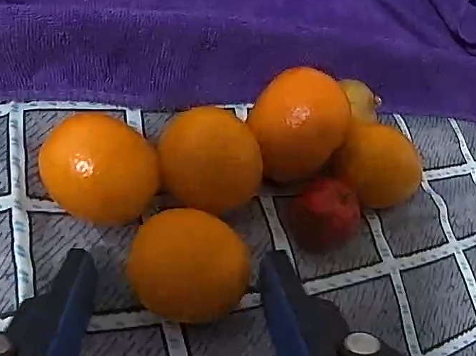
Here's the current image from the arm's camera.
Which of the small red fruit at (325,213) or the round orange at (187,264) does not have the other one to its left, from the camera's view?
Answer:
The round orange
Sweeping the small red fruit at (325,213) away from the round orange at (187,264) means moving it which way in the image, left or right?
Answer:
Right
In a Cartesian frame with y pointing up over the image, would subtracting the y of the oval yellow-orange fruit at (380,164) from the y of the round orange at (187,264) give a negative or positive number?
Answer:
Negative
